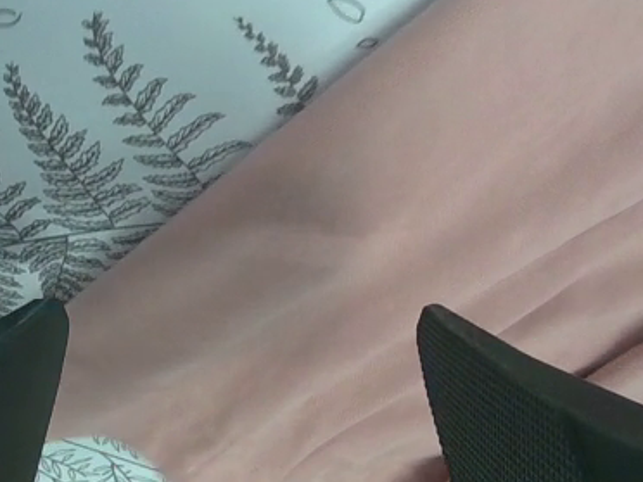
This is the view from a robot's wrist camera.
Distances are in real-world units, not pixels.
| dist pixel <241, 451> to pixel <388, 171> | 4 inches |
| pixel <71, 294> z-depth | 6 inches |
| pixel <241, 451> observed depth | 8 inches |
